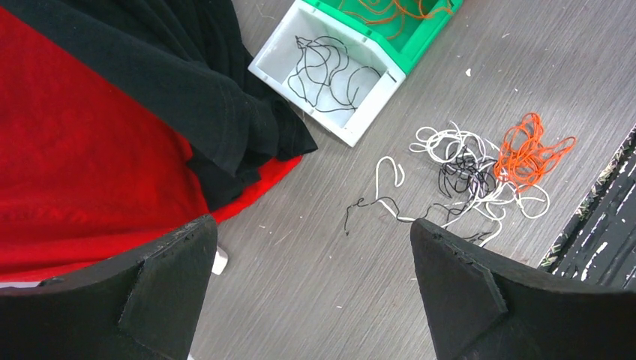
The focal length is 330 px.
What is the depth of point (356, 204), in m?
0.46
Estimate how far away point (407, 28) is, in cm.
46.4
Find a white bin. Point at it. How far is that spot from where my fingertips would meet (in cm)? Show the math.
Where the fingertips would meet: pixel (312, 220), depth ≈ 14.9 cm
White bin: pixel (305, 24), depth ≈ 46.3 cm
Forward = object depth - fingertip depth = 46.3 - 14.9 = 31.4 cm
Right of the fingertips ≈ -1.5 cm
Down from the fingertips ≈ -24.4 cm
Total distance = √(forward² + right² + down²) = √(31.4² + (-1.5)² + (-24.4)²) = 39.8 cm
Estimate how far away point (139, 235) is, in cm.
34.4
